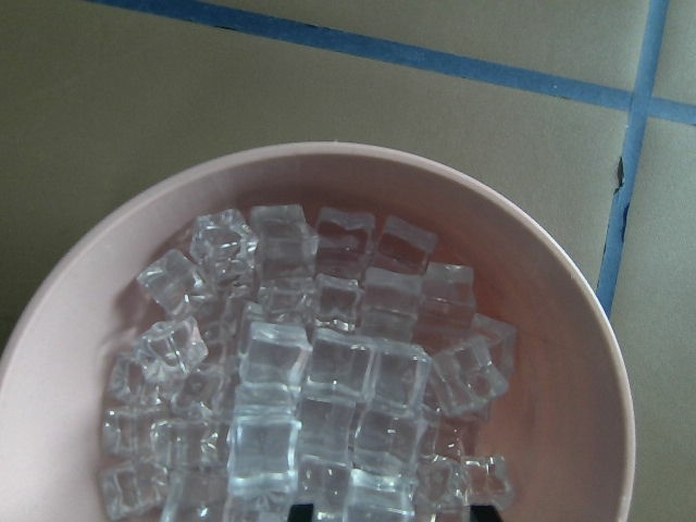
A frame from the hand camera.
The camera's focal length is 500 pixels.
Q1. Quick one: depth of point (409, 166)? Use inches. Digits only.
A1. 6.0

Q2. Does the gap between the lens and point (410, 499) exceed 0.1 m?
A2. yes

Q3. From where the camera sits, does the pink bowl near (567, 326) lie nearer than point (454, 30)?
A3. yes

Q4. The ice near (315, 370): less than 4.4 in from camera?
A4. no

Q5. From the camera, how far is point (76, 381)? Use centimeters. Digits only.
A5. 18.0

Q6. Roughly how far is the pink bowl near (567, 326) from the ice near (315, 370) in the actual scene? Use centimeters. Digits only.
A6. 9.3

